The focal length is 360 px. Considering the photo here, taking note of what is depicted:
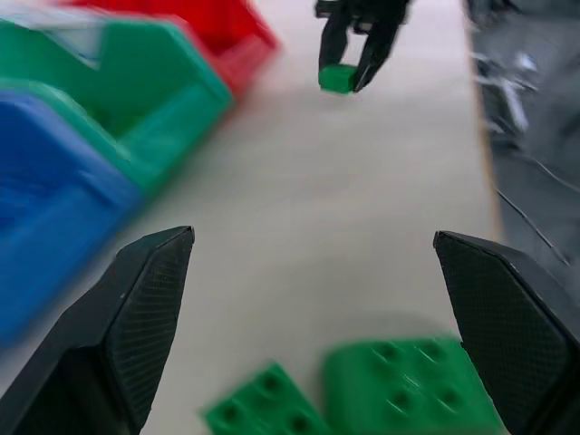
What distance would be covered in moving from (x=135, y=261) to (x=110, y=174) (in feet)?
0.424

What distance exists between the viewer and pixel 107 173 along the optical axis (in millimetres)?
180

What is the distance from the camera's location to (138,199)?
0.188m

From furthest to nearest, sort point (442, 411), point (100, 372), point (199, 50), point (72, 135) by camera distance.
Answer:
1. point (199, 50)
2. point (72, 135)
3. point (442, 411)
4. point (100, 372)

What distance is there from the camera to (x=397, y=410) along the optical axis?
120mm

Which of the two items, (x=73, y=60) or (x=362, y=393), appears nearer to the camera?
(x=362, y=393)

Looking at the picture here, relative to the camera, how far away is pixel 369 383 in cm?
12.9

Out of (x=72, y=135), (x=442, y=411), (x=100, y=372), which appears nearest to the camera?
(x=100, y=372)

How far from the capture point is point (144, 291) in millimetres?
67

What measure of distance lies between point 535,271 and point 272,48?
1.092ft

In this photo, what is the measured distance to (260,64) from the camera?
31.8 cm

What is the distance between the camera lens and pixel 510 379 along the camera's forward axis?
2.69 inches

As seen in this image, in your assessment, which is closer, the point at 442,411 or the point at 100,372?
the point at 100,372

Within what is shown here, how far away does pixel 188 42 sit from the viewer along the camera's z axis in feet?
0.809

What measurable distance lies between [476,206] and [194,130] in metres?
0.185

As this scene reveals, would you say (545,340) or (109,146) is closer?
(545,340)

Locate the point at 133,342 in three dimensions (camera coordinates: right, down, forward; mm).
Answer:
(-28, 22, 63)

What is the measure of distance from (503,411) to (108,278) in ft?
0.268

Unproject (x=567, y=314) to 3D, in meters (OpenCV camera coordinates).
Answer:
(0.048, 0.017, 0.060)

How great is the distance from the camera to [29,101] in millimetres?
172

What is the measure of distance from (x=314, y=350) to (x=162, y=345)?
8.7cm

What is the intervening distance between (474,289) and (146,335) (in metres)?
0.072

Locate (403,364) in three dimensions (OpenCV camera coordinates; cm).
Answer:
(4.3, 5.5, 13.3)
